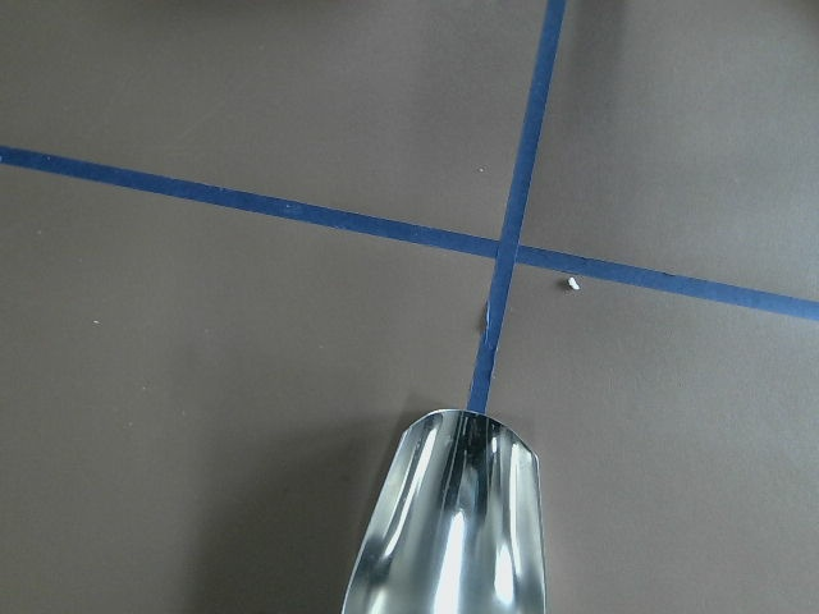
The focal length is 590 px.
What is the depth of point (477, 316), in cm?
32.2
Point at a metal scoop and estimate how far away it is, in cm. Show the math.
Pixel: (453, 540)
Edge pixels: (374, 511), (540, 511)
Span in the image = 540 − 374 = 166 px
True span ≈ 8.6 cm
Distance from the camera = focal length × true span / span in the image = 590 × 8.6 / 166 = 30.6 cm
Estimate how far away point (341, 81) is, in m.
0.328
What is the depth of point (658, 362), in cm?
32.0
